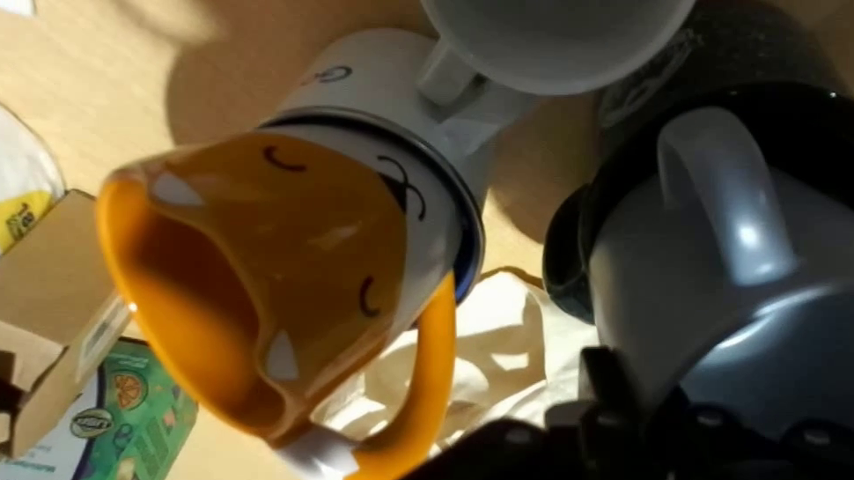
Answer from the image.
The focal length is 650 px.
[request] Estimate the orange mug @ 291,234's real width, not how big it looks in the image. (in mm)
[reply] 116
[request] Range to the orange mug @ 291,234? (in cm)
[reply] 16.3
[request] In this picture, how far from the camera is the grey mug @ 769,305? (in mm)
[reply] 123
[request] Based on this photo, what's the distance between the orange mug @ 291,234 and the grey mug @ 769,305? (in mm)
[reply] 113
